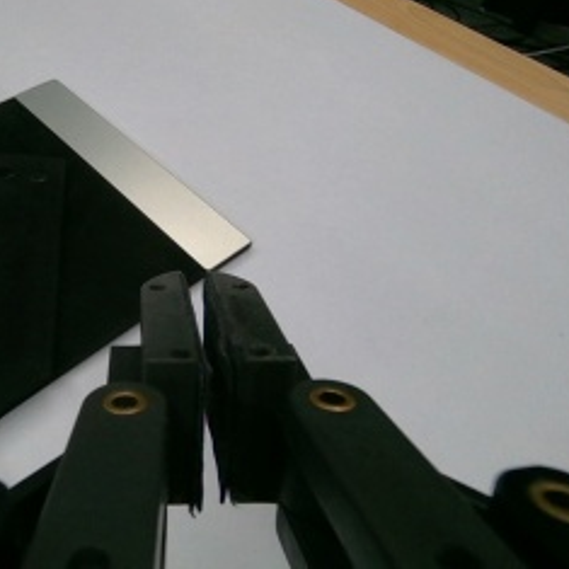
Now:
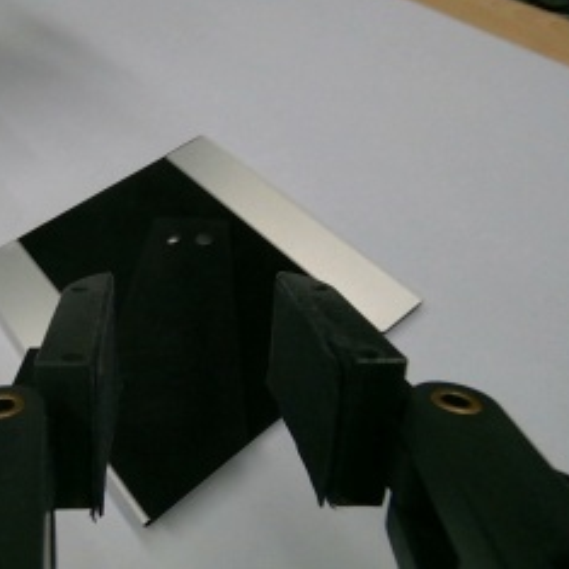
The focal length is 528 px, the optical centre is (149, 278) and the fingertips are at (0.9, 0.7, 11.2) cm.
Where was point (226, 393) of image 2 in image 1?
[37, 327]
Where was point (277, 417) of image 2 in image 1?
[92, 354]
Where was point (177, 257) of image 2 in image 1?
[7, 193]
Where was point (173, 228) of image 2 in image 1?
[7, 165]
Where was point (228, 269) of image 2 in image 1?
[59, 206]
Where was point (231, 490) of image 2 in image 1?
[30, 426]
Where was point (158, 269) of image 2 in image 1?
out of view
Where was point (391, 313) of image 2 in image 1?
[218, 253]
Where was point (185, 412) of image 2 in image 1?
out of view
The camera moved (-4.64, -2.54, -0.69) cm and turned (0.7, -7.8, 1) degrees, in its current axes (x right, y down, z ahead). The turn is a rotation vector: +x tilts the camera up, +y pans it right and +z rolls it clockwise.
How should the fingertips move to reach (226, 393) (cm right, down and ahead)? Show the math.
Same point in image 1: (37, 327)
Lens distortion: small
With the camera's turn undone = (37, 327) rotated by (-0.7, 7.8, -1) degrees = (111, 334)
Parallax in x = 111 - 226 = -115 px
Pixels from centre = 111 - 149 = -38 px
Depth = (focal length · move right - pixels from centre · move ahead) / parallax = (528 · (-4.64) - (-38) · (-0.69)) / (-115) = (-2449.92 - 26.22) / (-115) = -2476.14 / (-115) = 21.5 cm
Right of the camera = (x - centre x) · depth / focal length = (226 - 149) · 21.5 / 528 = 3.1 cm
Down from the camera = (y - centre y) · depth / focal length = (393 - 278) · 21.5 / 528 = 4.7 cm
Offset = (right, down, depth) - fingertips = (3.1, 4.7, 21.5) - (0.9, 0.7, 11.2) = (2.2, 4.0, 10.3) cm
Would closing now pinch that exact spot? no
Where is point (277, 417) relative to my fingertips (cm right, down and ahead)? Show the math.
Same point in image 1: (92, 354)
Lens distortion: small
With the camera's turn undone = (92, 354) rotated by (-0.7, 7.8, -1) degrees = (165, 361)
Parallax in x = 165 - 277 = -112 px
Pixels from centre = 165 - 149 = 16 px
Depth = (focal length · move right - pixels from centre · move ahead) / parallax = (528 · (-4.64) - 16 · (-0.69)) / (-112) = (-2449.92 - (-11.04)) / (-112) = -2438.88 / (-112) = 21.8 cm
Right of the camera = (x - centre x) · depth / focal length = (277 - 149) · 21.8 / 528 = 5.3 cm
Down from the camera = (y - centre y) · depth / focal length = (417 - 278) · 21.8 / 528 = 5.7 cm
Offset = (right, down, depth) - fingertips = (5.3, 5.7, 21.8) - (0.9, 0.7, 11.2) = (4.4, 5.0, 10.6) cm
Would closing now pinch that exact spot? no
